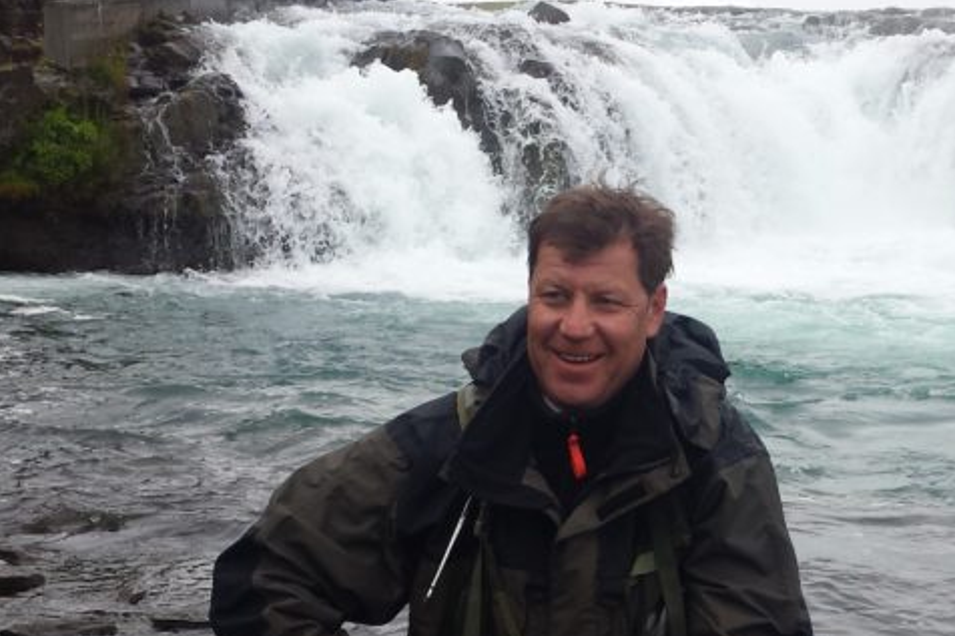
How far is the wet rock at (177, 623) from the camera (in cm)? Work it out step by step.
Edges: (150, 624), (211, 624)
Physical span ~ 26.9 cm
Apparent span = 211 - 150 = 61 px
Focal length ~ 1690 px
Depth = focal length * physical span / apparent span = 1690 * 26.9 / 61 = 745.3 cm
